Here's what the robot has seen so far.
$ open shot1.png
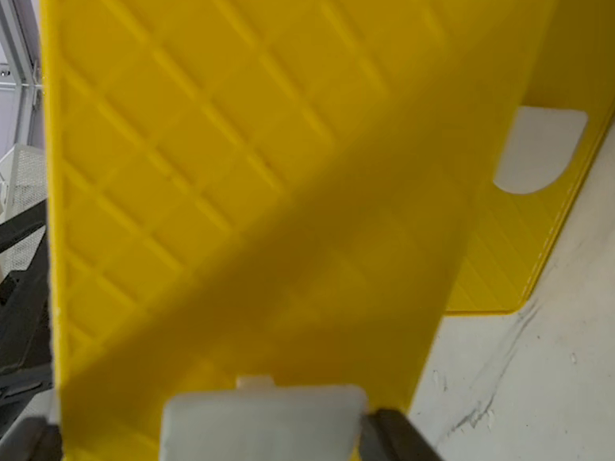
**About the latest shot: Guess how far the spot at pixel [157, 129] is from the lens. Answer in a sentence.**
Its depth is about 67 millimetres.

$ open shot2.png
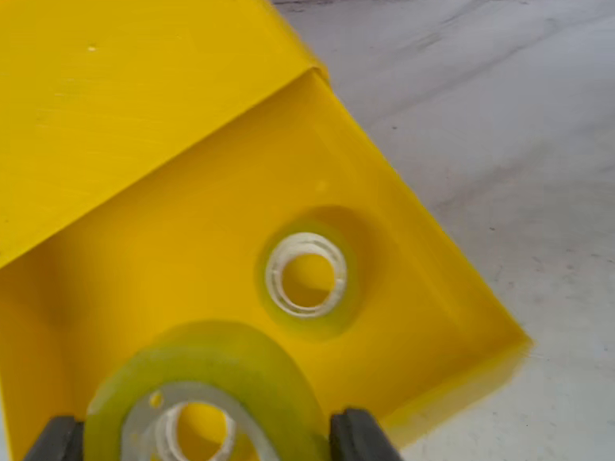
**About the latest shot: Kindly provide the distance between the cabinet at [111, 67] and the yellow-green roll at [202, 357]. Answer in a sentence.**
I get 222 millimetres.

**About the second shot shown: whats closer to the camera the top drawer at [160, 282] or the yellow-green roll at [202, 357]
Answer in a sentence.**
That's the yellow-green roll.

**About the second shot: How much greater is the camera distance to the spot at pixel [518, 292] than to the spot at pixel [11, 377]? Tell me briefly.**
About 182 millimetres.

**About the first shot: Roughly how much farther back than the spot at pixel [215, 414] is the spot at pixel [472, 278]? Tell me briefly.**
196 millimetres behind.

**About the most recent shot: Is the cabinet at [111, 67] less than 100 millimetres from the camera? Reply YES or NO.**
NO

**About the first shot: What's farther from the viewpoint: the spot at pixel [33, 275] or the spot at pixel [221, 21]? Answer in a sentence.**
It would be the spot at pixel [33, 275].

